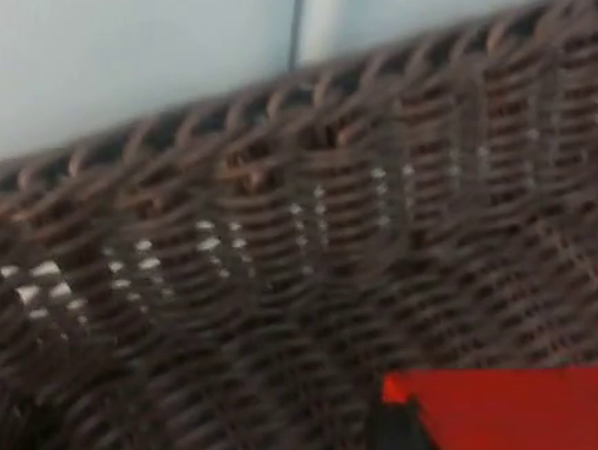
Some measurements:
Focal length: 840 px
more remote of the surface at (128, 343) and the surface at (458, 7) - The surface at (458, 7)
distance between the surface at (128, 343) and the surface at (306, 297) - 1.9in
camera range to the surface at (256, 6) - 8.9in
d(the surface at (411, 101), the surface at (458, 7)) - 2.9in
